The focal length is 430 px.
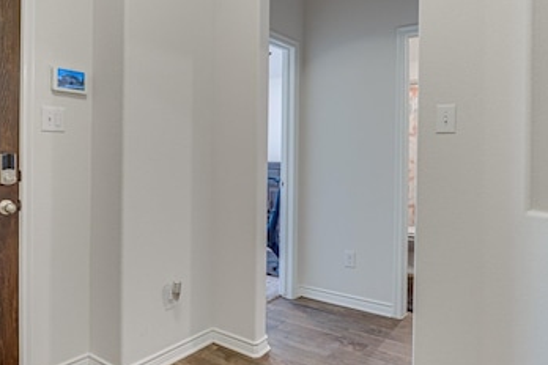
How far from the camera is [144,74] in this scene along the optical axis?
2.04 m

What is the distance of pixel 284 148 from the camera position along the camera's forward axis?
334 cm

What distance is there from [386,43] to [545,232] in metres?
1.83

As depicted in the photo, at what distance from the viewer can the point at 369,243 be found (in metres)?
3.12

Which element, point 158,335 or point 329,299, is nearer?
point 158,335

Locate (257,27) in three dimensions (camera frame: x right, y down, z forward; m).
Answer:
(-0.10, -0.84, 2.28)

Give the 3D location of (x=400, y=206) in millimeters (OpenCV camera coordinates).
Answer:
(840, 156, 3024)

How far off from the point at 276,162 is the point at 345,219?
1711mm

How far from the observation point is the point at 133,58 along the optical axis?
1976 mm

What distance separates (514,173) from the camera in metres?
1.62

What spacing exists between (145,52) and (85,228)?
93cm

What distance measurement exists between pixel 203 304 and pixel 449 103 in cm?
166

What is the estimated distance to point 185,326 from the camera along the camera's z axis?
238 centimetres

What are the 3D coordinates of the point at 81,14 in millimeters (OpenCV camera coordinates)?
(-959, -831, 2021)

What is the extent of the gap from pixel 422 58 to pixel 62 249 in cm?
184

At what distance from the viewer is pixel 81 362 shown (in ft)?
7.01

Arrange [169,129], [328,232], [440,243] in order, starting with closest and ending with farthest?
[440,243], [169,129], [328,232]

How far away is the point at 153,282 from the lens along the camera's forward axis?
7.13ft

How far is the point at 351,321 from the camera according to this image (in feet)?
9.67

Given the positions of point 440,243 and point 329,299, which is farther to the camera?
point 329,299

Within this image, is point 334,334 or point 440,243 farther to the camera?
point 334,334

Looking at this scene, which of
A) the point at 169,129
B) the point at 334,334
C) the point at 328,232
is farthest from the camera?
the point at 328,232

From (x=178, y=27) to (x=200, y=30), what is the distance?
16 cm
